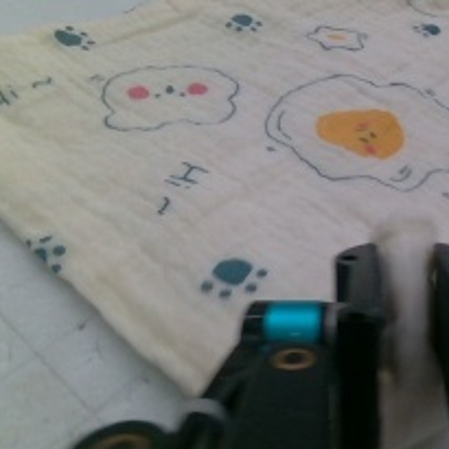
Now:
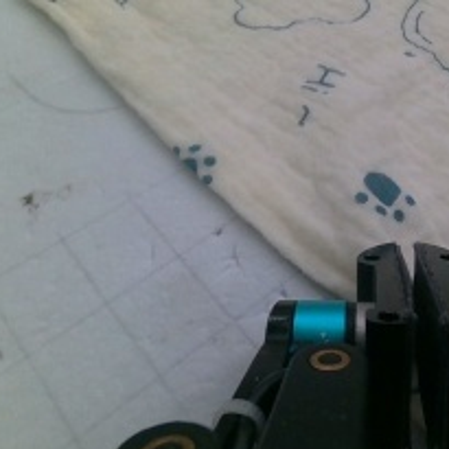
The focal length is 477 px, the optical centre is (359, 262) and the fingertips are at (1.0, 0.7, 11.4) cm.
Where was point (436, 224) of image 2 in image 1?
[286, 293]
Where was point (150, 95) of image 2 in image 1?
[6, 192]
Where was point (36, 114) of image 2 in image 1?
out of view
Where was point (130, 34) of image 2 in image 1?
out of view
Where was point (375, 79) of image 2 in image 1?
[236, 176]
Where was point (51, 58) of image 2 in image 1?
out of view
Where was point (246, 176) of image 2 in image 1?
[95, 260]
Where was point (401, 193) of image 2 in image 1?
[254, 269]
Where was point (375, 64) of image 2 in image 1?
[238, 160]
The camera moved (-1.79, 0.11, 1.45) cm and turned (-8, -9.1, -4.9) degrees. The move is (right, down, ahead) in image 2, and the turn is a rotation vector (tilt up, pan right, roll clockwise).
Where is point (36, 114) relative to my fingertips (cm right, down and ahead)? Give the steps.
In image 1: out of view, so can't triangulate
Estimated depth ≈ 14.5 cm
Right of the camera = (x - centre x) · depth / focal length = (36 - 359) · 14.5 / 477 = -9.8 cm
Down from the camera = (y - centre y) · depth / focal length = (114 - 262) · 14.5 / 477 = -4.5 cm
From the fingertips = (right, down, depth) - fingertips = (-9.8, -4.5, 14.5) - (1.0, 0.7, 11.4) = (-10.8, -5.2, 3.1) cm
Would the fingertips close on that exact spot? no
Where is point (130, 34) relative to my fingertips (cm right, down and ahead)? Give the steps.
In image 1: out of view, so can't triangulate
Estimated depth ≈ 16.7 cm
Right of the camera = (x - centre x) · depth / focal length = (130 - 359) · 16.7 / 477 = -8.0 cm
Down from the camera = (y - centre y) · depth / focal length = (34 - 262) · 16.7 / 477 = -8.0 cm
From the fingertips = (right, down, depth) - fingertips = (-8.0, -8.0, 16.7) - (1.0, 0.7, 11.4) = (-9.0, -8.7, 5.3) cm
Would the fingertips close on that exact spot? no
